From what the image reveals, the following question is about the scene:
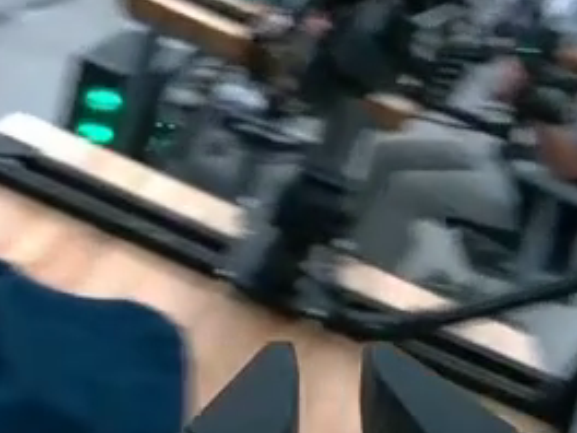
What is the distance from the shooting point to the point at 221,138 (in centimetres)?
285.8

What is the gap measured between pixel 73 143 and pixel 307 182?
359 mm

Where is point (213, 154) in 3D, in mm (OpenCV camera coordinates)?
(-297, -241, 2787)

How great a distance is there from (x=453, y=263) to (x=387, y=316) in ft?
5.254

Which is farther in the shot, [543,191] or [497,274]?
[497,274]

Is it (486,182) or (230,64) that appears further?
(486,182)

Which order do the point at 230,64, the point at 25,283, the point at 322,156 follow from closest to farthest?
the point at 25,283 → the point at 322,156 → the point at 230,64

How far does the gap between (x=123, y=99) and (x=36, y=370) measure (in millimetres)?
1898

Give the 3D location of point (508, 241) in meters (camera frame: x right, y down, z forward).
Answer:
(0.702, 0.082, 2.277)

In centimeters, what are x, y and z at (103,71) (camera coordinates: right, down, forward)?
(-61.6, -48.2, 237.0)

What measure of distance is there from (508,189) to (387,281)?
1.407 m

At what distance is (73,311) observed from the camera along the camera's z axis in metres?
0.660

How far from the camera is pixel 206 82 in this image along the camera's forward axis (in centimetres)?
282.4

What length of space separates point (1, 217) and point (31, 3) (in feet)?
11.376

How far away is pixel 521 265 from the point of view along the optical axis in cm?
224.2

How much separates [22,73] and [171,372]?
9.065ft

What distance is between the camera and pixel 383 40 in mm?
518

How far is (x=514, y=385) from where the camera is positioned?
0.831 meters

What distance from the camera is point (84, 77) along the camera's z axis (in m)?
2.410

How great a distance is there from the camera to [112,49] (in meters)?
2.515

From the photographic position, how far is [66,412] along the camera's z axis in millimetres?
536

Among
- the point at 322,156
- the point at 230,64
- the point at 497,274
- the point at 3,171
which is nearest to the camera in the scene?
the point at 322,156
